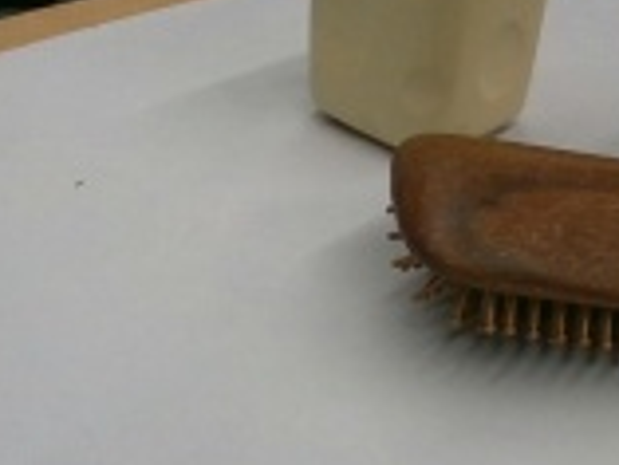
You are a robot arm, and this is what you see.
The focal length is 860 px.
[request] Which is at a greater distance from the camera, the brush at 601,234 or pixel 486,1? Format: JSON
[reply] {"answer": "pixel 486,1"}
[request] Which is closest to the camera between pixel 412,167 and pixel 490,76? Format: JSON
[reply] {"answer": "pixel 412,167"}
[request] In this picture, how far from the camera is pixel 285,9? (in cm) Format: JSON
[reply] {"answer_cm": 53.1}
